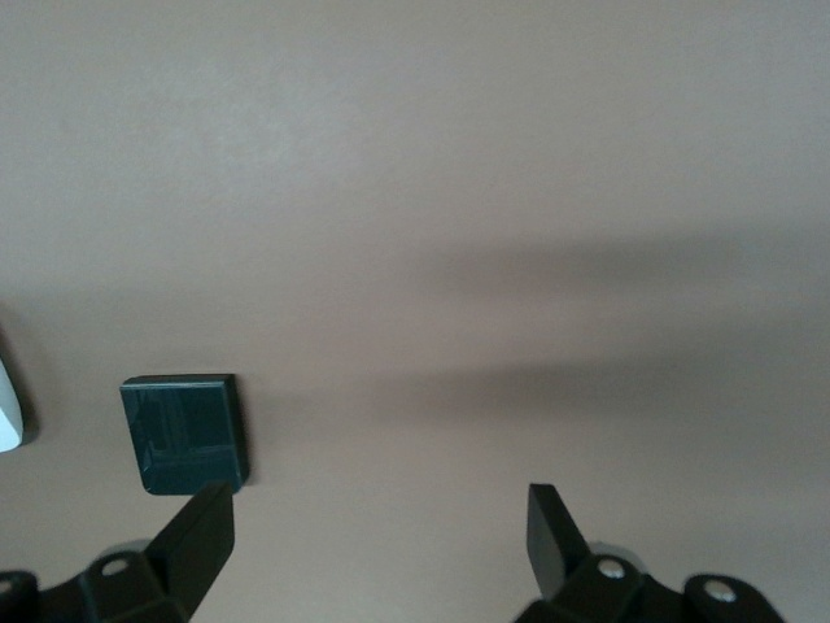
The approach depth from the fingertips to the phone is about 16 centimeters.
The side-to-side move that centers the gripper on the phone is 14 centimeters left.
